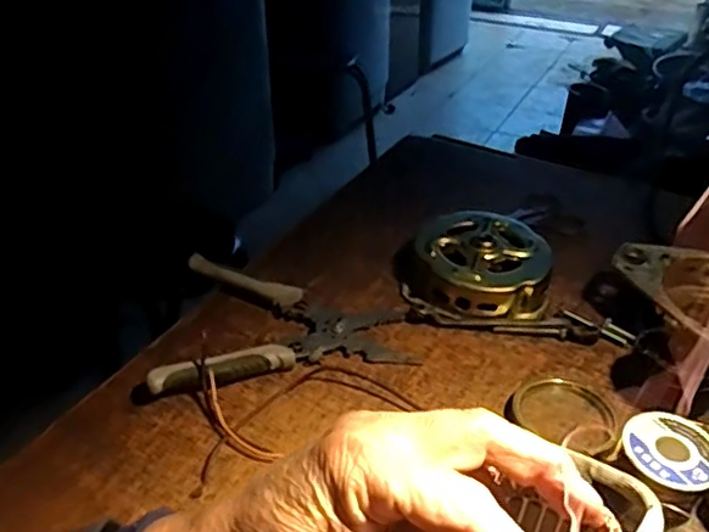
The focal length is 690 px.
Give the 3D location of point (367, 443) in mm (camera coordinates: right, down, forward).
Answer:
(4, 62, 239)

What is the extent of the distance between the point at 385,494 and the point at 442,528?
22 millimetres

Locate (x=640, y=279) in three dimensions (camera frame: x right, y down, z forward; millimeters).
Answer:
(215, 10, 522)

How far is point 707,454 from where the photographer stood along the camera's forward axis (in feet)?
1.23

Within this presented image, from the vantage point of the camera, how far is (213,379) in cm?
45.3

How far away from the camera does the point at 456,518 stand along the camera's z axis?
0.23 metres

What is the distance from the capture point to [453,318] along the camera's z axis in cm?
53.0

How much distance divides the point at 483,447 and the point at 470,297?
276 millimetres

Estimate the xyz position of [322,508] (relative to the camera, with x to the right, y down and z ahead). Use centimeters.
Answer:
(-1.1, 8.3, 23.4)

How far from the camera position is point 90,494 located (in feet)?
1.30

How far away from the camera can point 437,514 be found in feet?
0.76

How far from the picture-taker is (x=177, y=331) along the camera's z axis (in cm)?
51.3

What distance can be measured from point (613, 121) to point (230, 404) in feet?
8.06

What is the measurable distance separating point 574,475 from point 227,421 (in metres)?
0.25

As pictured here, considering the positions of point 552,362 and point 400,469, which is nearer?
point 400,469

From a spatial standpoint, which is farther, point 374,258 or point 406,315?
point 374,258

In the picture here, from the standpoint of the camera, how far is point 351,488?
0.23 metres

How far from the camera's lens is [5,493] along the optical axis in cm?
39.5

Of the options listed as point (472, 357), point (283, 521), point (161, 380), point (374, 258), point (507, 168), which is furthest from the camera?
point (507, 168)

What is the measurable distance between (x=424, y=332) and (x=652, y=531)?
23.0 cm

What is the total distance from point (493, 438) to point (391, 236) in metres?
0.37

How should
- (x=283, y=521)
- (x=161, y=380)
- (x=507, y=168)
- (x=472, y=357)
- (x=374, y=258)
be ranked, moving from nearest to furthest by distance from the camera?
(x=283, y=521) < (x=161, y=380) < (x=472, y=357) < (x=374, y=258) < (x=507, y=168)
